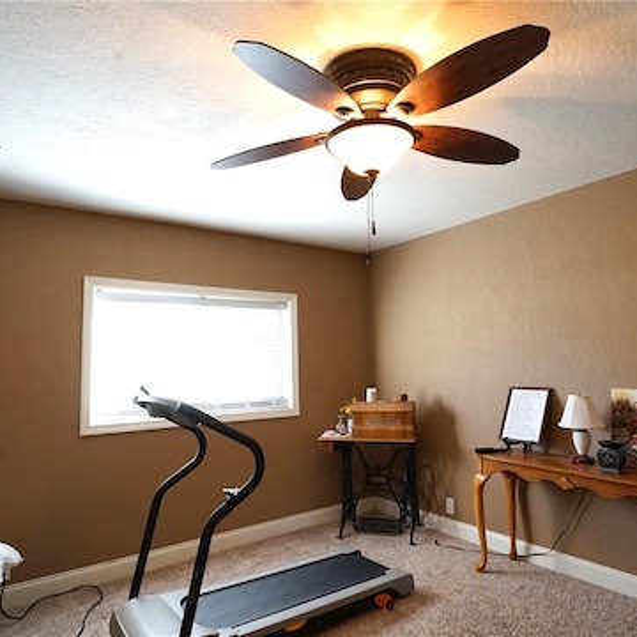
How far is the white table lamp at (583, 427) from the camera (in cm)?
276.8
